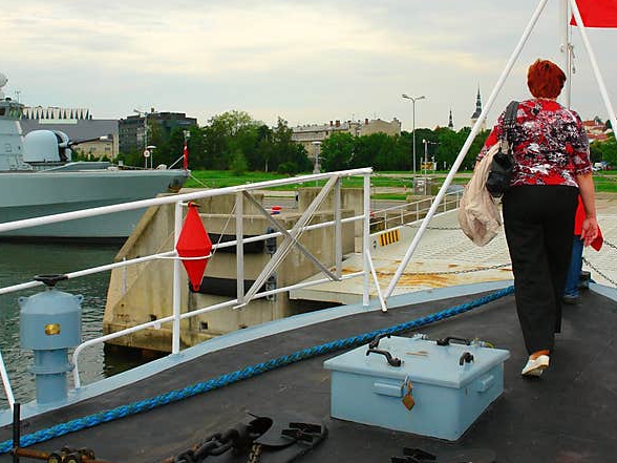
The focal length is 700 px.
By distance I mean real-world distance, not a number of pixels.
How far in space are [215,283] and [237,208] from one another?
439 inches

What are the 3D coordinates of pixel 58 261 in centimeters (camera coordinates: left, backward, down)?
(1028, -2901, 124)

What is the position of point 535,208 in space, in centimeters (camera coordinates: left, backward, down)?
(-112, -339, -11)

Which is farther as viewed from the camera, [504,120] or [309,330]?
[309,330]

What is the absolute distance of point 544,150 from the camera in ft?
11.2

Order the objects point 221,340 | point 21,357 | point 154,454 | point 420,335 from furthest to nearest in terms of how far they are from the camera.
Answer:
point 21,357 → point 221,340 → point 420,335 → point 154,454

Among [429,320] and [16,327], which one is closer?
[429,320]

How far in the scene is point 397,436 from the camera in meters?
2.71

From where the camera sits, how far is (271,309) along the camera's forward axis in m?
15.3

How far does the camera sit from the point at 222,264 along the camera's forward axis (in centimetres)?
1541

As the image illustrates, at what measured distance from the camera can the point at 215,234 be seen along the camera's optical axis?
51.1ft

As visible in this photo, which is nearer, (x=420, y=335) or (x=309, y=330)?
(x=420, y=335)

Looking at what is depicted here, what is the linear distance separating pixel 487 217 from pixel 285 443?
158 cm

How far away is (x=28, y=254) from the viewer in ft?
102

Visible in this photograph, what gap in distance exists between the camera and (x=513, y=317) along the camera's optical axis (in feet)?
15.5

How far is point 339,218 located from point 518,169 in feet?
7.48

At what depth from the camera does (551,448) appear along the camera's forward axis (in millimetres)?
2586

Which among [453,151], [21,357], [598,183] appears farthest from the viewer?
[453,151]

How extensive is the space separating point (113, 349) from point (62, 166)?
25622 mm

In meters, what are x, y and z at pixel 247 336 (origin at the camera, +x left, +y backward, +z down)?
(0.38, -4.36, 0.65)

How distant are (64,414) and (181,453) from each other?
0.86 m

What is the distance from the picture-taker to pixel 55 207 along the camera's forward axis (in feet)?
118

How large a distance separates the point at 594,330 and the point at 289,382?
82.7 inches
